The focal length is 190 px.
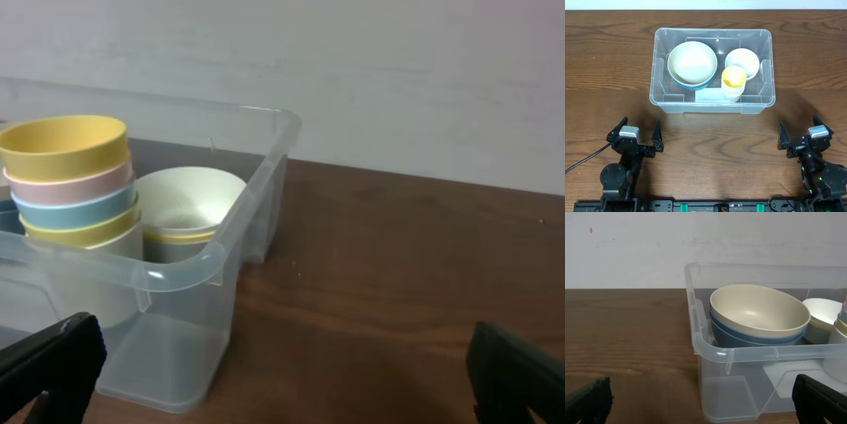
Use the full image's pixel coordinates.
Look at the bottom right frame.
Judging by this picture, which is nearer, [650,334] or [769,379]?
[769,379]

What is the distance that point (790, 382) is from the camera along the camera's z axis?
8.52 inches

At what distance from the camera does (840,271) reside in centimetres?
44.3

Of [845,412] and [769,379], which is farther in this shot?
[769,379]

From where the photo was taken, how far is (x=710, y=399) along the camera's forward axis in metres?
0.23

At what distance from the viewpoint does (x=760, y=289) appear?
39.4 cm

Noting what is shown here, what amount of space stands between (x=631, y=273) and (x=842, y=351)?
54.4 cm

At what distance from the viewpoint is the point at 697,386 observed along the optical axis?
0.30 metres

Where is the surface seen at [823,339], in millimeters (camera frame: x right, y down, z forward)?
(221, 42, 367)

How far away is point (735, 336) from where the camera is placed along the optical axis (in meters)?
0.28

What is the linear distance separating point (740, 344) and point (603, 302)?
39.9cm

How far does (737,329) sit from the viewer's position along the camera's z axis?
0.28 metres

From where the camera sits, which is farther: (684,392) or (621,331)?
(621,331)

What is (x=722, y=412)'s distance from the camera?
9.54 inches

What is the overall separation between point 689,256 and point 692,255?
0.01 m

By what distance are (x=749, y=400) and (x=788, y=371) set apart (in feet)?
0.21

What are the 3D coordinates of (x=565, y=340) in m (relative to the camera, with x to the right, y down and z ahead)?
(-0.276, 0.044, 0.359)
